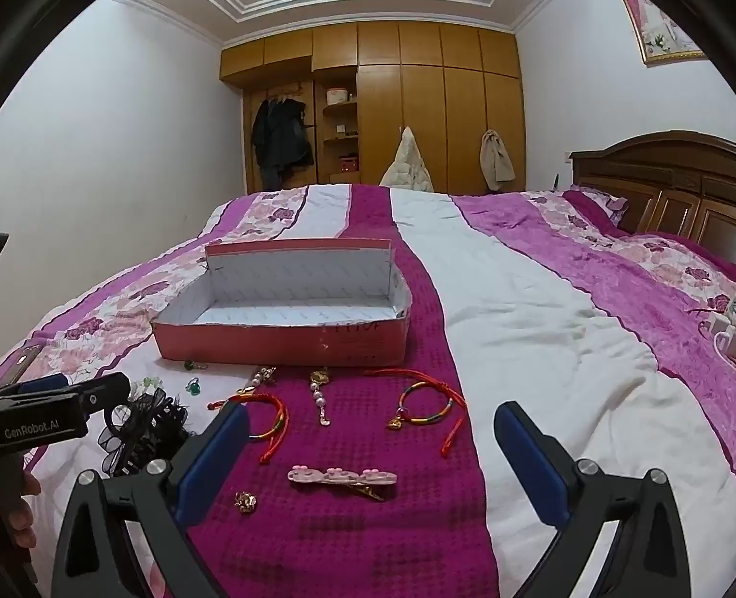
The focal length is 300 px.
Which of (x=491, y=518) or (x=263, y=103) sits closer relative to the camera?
(x=491, y=518)

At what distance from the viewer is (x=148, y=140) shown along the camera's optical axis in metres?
1.465

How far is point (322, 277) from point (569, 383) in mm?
330

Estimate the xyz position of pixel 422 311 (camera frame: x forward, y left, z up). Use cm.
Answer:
(36.9, -6.8, -1.6)

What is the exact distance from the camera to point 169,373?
0.252 metres

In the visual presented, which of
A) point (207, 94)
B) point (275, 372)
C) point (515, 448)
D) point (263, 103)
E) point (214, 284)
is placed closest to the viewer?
point (515, 448)

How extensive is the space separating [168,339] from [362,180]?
2.577m

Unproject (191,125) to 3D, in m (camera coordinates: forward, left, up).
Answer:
(1.927, 1.527, 1.548)

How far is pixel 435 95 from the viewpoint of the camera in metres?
2.202

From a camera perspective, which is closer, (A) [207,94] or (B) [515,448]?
(B) [515,448]

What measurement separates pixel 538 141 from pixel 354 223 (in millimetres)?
2154

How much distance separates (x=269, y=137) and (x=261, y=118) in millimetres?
295

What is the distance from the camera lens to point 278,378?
254 mm

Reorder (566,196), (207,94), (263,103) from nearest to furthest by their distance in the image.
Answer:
(566,196) < (207,94) < (263,103)

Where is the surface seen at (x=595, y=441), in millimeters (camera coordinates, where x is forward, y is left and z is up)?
(151, -168, -101)

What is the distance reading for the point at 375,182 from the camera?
8.434ft

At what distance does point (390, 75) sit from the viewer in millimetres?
2145

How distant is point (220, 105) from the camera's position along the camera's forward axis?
2297 mm

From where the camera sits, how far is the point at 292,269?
0.403 metres

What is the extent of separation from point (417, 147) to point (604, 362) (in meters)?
2.536

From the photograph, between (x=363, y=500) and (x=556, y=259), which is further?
(x=556, y=259)

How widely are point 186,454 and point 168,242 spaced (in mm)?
2391

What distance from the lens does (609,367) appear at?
229 millimetres
